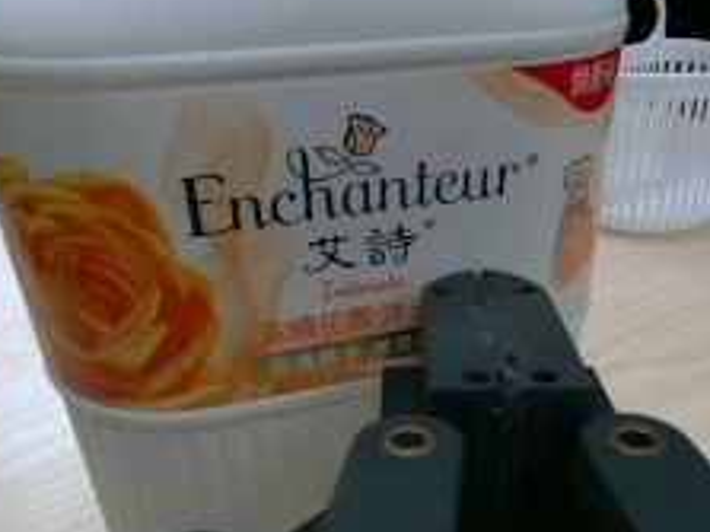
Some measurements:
[INFO] pixel x=227, y=501/the bottle @ x=275, y=138 farther from lens: pixel x=227, y=501
[INFO] distance camera to pixel x=603, y=453: 6.7 cm
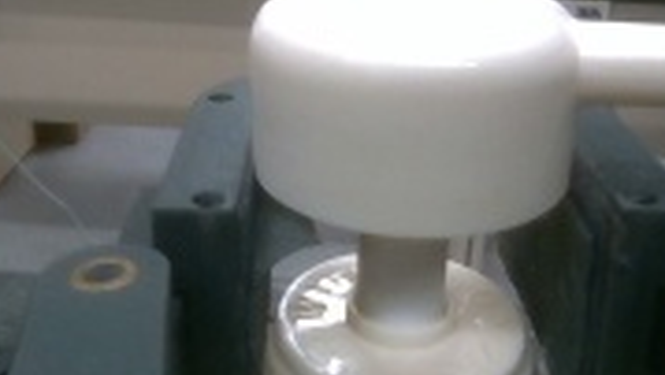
[INFO] pixel x=72, y=68/pixel x=24, y=131 farther from lens: pixel x=24, y=131
[INFO] distance camera to pixel x=9, y=313: 162.8 cm
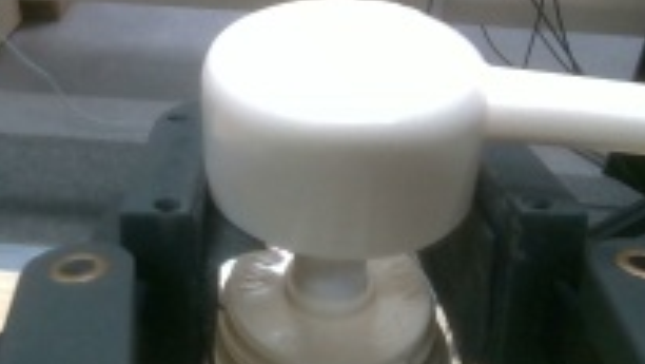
[INFO] pixel x=30, y=39/pixel x=330, y=283 farther from lens: pixel x=30, y=39
[INFO] distance camera to pixel x=558, y=343: 7.6 cm
